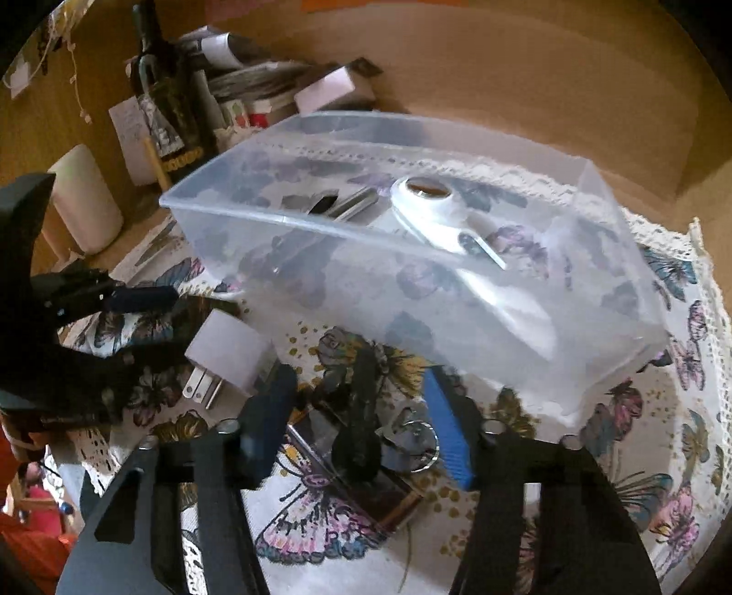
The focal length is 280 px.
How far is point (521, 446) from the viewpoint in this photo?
6.4 cm

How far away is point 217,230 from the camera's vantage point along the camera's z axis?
0.13 meters

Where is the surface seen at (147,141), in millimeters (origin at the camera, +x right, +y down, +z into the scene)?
(-290, -221, 254)

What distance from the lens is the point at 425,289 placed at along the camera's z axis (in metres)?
0.10

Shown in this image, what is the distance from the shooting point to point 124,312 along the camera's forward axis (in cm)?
14.5

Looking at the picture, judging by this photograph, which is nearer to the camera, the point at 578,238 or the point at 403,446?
the point at 403,446

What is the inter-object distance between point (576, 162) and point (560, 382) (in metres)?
0.16

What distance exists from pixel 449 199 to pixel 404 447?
143 mm

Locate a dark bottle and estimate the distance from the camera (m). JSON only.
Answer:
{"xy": [169, 100], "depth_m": 0.188}

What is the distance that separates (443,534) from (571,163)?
24.1 centimetres

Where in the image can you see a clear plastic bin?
[219, 229]

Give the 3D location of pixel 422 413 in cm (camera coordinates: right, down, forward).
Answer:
(3.0, 5.2, 12.3)

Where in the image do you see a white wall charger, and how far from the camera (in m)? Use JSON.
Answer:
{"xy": [233, 352], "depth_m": 0.117}

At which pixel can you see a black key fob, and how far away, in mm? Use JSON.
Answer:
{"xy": [359, 425], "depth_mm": 102}

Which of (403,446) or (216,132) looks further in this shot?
(216,132)

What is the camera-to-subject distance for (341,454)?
9.7 cm

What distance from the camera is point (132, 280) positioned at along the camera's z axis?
0.19m

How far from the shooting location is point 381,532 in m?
0.09

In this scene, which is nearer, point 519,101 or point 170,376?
point 170,376

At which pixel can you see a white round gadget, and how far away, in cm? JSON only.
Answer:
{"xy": [430, 201], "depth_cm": 16.2}

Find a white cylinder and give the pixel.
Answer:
(84, 201)

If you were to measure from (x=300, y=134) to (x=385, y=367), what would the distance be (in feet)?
0.72

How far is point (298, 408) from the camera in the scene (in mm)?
123
